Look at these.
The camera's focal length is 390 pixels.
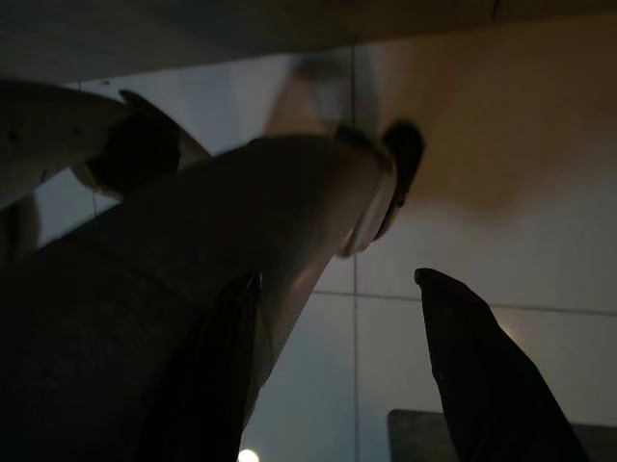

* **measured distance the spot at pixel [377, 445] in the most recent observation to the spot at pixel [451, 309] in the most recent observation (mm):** 778
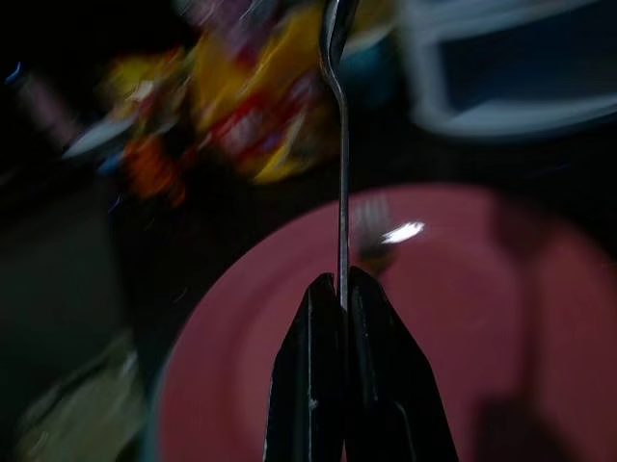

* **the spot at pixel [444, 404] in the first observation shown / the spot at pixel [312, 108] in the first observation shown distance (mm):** 576
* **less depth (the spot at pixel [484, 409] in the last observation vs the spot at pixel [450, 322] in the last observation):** spot at pixel [484, 409] in the last observation
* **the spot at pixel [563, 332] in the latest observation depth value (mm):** 159
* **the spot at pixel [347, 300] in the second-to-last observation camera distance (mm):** 704
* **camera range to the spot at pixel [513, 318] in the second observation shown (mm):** 174
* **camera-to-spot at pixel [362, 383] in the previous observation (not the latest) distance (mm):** 725
